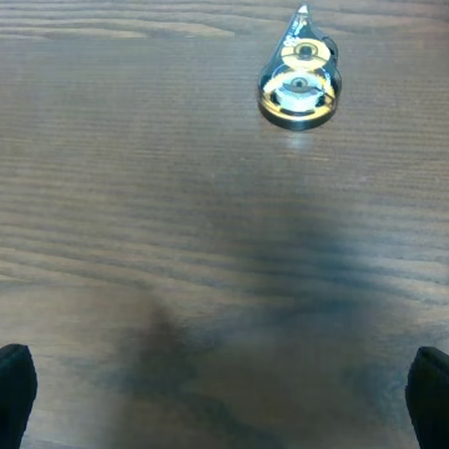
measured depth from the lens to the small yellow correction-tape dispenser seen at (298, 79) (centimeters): 22.7
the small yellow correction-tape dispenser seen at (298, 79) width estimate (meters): 0.044
